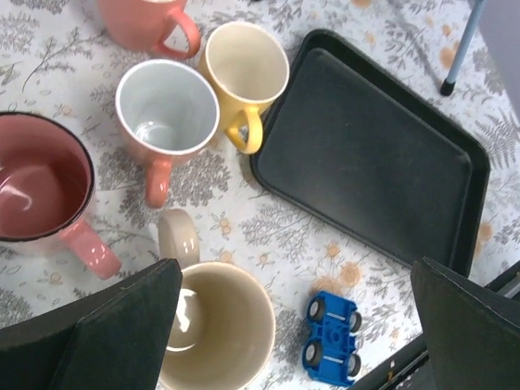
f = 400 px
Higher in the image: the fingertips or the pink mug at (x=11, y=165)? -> the pink mug at (x=11, y=165)
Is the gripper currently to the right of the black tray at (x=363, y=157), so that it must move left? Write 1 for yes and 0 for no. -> 0
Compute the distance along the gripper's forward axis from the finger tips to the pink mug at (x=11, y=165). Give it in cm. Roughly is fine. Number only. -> 16
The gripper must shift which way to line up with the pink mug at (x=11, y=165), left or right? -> left
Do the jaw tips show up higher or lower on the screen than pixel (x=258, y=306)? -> higher
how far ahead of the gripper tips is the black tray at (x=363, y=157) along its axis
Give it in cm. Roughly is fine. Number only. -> 32
